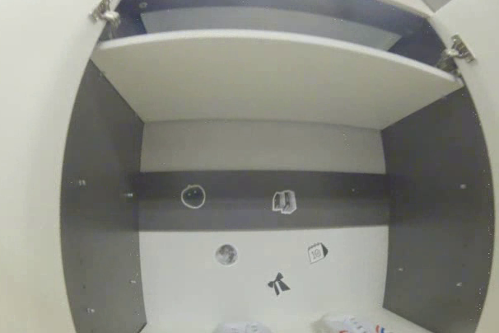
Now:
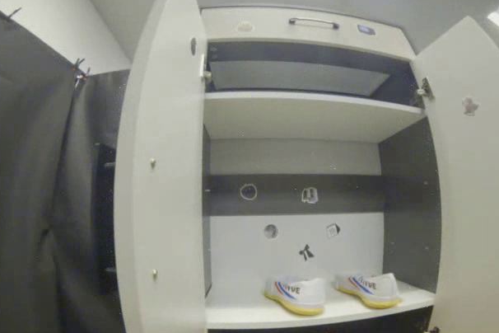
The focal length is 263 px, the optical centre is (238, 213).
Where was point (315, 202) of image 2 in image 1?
[292, 211]
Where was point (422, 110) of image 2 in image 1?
[457, 76]
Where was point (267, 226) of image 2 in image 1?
[221, 246]
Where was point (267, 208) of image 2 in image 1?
[221, 220]
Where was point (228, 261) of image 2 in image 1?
[166, 295]
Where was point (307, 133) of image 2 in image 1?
[282, 111]
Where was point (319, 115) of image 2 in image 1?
[299, 77]
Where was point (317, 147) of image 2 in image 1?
[297, 132]
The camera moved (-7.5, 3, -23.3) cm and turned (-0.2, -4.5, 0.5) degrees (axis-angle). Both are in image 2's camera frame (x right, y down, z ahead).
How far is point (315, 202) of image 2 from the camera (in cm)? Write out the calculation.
In image 1: (292, 211)
Lens distortion: small
With the camera's turn undone = (292, 211) rotated by (0.2, 4.5, -0.5) degrees = (314, 209)
Disparity in y = 209 − 202 = 7 px, too small to triangulate
Depth by eye ≈ 72.5 cm
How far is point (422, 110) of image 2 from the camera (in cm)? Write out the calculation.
In image 1: (457, 76)
Lens distortion: too large to triangulate
Depth by eye ≈ 45.6 cm
